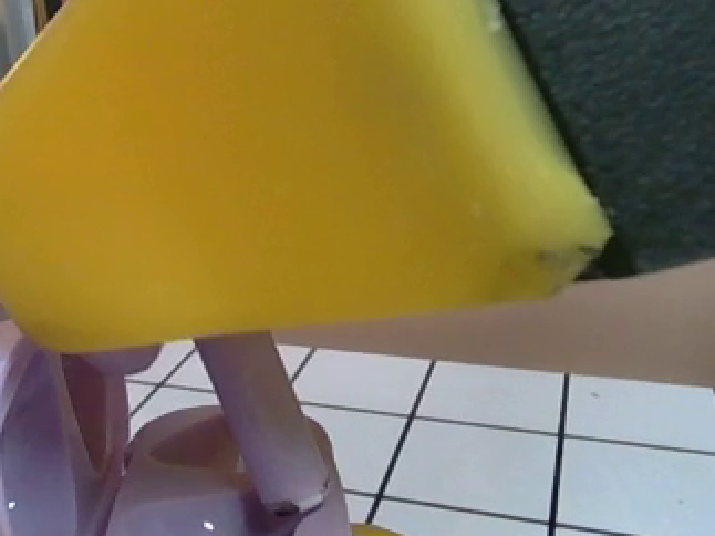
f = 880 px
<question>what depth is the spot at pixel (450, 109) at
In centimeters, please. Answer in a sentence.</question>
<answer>The spot at pixel (450, 109) lies at roughly 4.6 cm from the camera.</answer>
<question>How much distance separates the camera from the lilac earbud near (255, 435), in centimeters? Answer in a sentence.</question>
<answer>Looking through the camera, the lilac earbud near (255, 435) is about 7.1 cm away.</answer>
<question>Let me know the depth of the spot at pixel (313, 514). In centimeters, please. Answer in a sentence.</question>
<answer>Measured from the camera, the spot at pixel (313, 514) is 7.1 cm away.</answer>
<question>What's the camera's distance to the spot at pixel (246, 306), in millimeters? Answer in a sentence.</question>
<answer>Looking through the camera, the spot at pixel (246, 306) is about 54 mm away.</answer>
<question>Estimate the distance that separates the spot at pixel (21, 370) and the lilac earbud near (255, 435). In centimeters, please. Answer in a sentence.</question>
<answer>distance from the spot at pixel (21, 370) to the lilac earbud near (255, 435) is roughly 2.0 cm</answer>
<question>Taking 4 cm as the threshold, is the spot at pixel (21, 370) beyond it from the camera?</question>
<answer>Yes.</answer>
